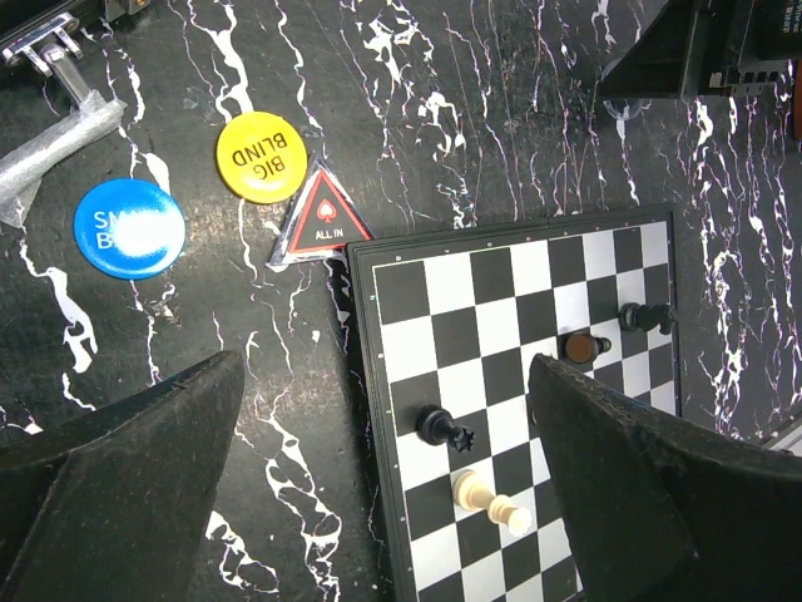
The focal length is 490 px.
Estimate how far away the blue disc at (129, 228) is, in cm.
24.0
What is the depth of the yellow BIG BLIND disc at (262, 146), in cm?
27.2
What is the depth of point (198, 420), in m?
0.116
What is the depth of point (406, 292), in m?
0.303
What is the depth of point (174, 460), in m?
0.103
